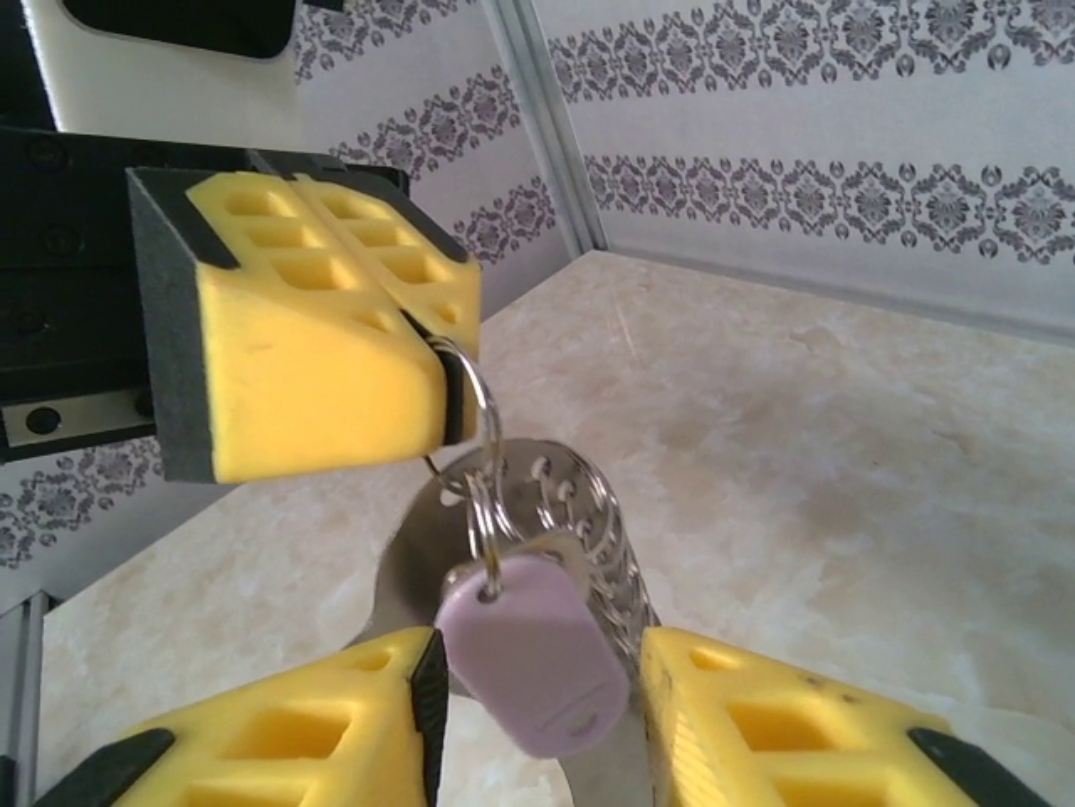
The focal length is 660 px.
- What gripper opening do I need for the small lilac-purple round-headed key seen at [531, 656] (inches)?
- 1 inch
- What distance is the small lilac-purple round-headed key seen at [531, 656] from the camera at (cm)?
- 11 centimeters
